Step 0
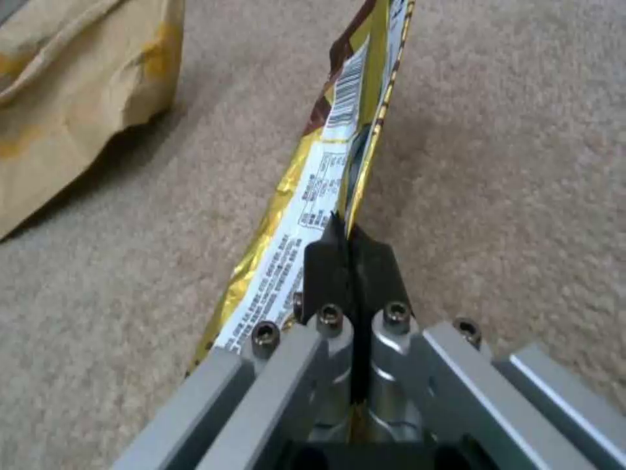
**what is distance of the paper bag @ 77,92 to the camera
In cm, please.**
19.6cm

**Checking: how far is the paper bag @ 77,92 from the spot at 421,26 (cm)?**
22.7cm

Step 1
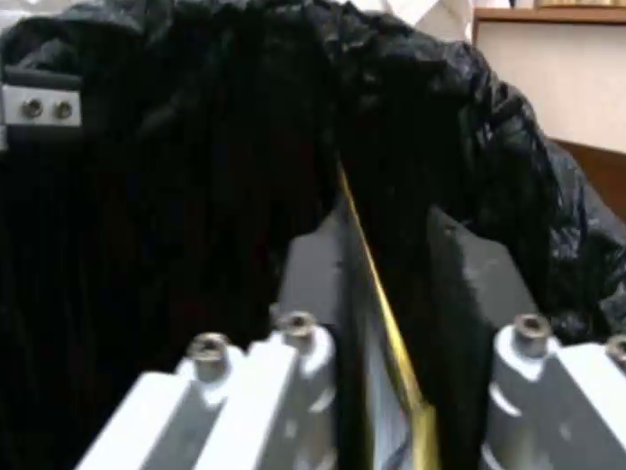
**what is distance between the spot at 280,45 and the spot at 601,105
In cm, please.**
66.8cm

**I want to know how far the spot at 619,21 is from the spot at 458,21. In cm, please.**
25.2cm

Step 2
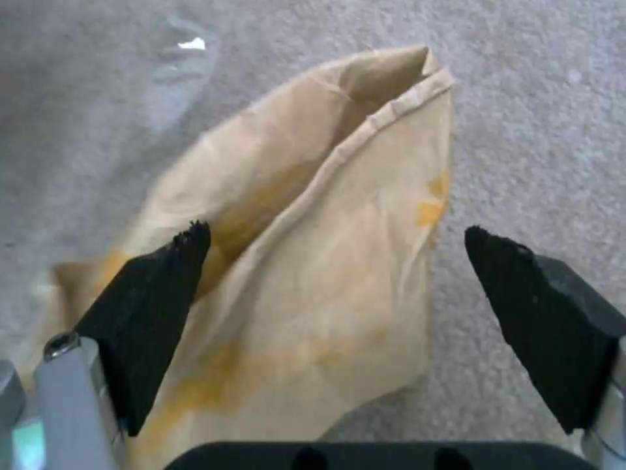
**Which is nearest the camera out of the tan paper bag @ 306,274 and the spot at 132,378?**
the spot at 132,378

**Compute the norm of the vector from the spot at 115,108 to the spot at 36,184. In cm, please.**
6.5cm

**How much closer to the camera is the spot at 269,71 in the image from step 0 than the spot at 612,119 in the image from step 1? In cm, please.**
42.1cm

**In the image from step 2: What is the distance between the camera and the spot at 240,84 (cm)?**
22.4cm

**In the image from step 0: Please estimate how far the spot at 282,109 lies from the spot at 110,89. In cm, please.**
10.2cm

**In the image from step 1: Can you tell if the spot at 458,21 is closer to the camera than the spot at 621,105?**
no

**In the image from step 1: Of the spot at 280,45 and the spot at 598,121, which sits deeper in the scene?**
the spot at 598,121

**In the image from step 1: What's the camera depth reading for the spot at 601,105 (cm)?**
66.9cm

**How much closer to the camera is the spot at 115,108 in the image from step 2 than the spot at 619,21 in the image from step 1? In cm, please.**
40.3cm

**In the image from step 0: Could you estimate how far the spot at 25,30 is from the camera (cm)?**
20.6cm

